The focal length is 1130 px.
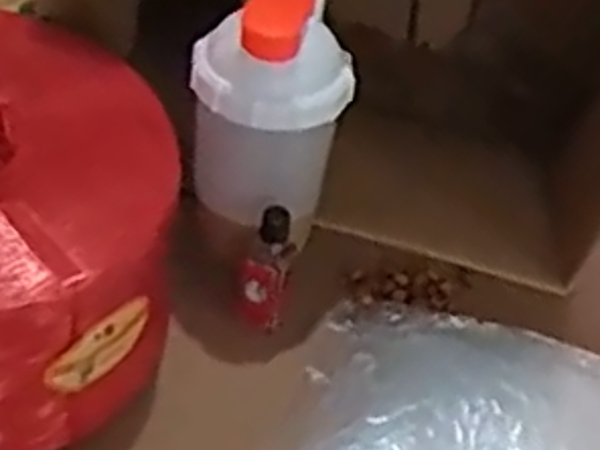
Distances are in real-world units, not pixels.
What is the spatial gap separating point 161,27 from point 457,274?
15.24 inches

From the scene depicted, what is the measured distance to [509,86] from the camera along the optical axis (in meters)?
0.906

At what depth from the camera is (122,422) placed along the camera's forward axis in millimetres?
636

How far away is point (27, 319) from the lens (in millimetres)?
558

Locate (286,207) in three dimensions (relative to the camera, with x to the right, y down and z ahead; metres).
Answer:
(-0.008, -0.011, 0.707)

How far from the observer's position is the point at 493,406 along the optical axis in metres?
0.671

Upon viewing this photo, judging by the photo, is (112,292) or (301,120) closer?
(112,292)

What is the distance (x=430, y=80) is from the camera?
3.118ft

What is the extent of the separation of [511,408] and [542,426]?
0.80 inches

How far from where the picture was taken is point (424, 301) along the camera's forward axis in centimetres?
77.3

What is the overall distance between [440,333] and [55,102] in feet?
0.918

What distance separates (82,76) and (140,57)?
1.094 ft

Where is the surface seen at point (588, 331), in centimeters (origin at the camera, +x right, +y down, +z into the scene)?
(19.9, 7.3, 78.3)

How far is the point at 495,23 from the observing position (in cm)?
93.5

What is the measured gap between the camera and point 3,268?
560 millimetres

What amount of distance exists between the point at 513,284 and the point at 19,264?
14.75 inches

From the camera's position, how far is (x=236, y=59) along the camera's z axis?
66.6cm

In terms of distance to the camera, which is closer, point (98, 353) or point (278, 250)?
point (98, 353)

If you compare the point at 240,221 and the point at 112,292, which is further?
the point at 240,221

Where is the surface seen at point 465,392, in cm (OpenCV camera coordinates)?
(9.8, 9.9, 67.4)

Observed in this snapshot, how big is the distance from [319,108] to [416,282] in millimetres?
164
